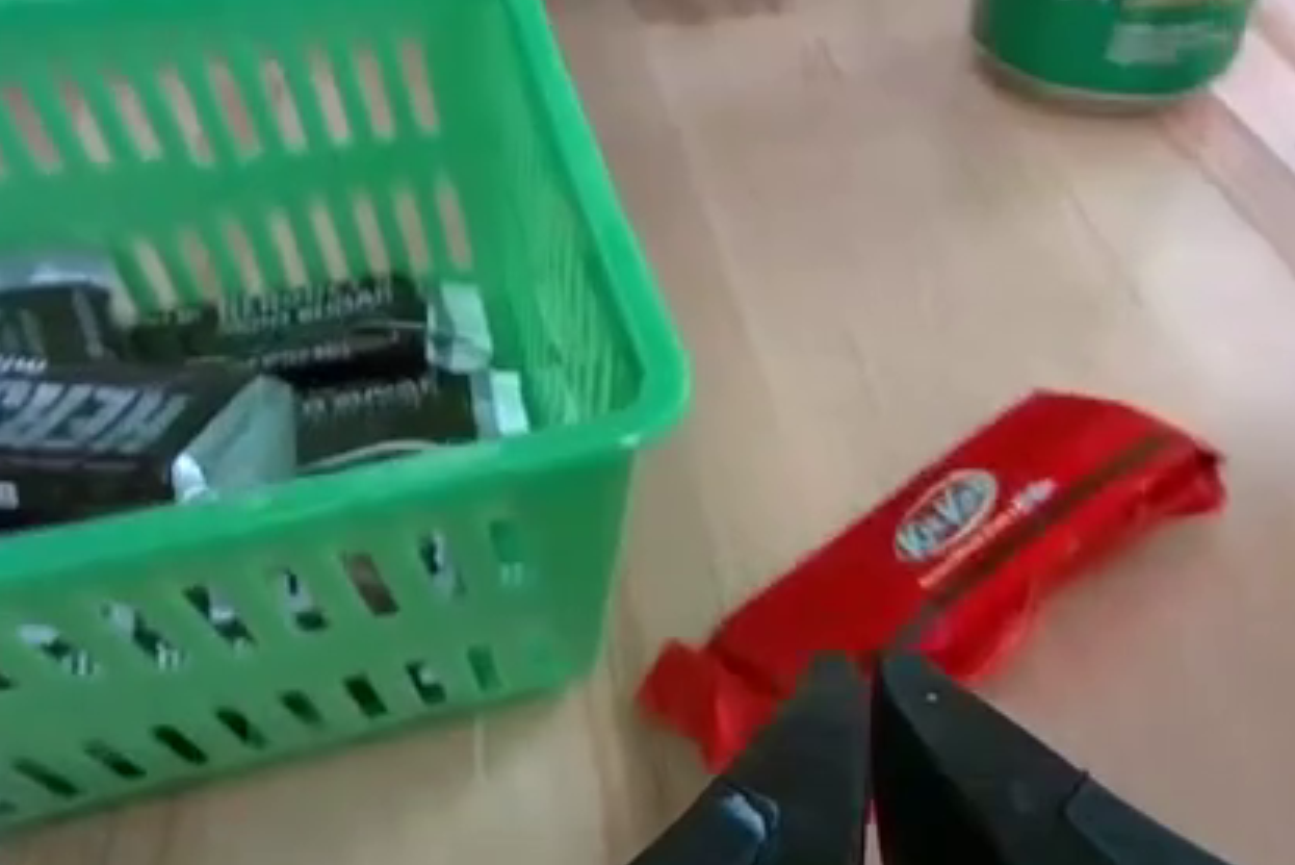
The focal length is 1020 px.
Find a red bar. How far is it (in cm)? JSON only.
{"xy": [731, 679], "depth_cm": 13.1}
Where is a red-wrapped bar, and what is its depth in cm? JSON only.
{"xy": [1000, 523], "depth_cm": 13.8}
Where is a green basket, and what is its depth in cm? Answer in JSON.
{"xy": [170, 382], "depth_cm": 13.0}
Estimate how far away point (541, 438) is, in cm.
9.0
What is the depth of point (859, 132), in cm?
23.0
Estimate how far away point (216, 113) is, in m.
0.16
